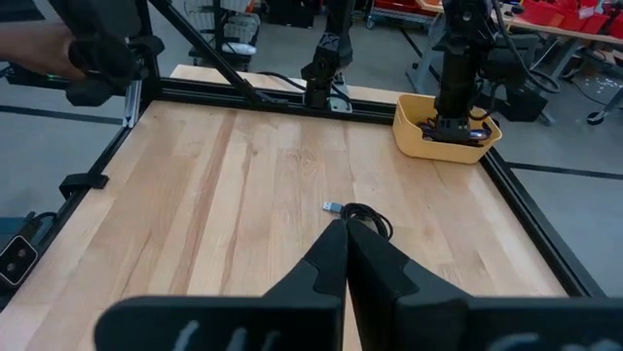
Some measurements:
Give me the range from the camera to pixel (63, 240). In millimeters, please. Answer in a sentence.
That's 402mm.

checking depth order, pixel (531, 57) or pixel (271, 312) nearer the camera? Answer in a sentence.
That would be pixel (271, 312).

Depth to pixel (390, 289), please. In millimeters, please. Tell me briefly.
61mm or so.

Give me the range from the camera to pixel (576, 306). In millimeters, please. Tell me briefly.
About 34mm.

Which is farther away in this picture, pixel (393, 60) or pixel (256, 207)? Answer in a sentence.
That's pixel (393, 60).

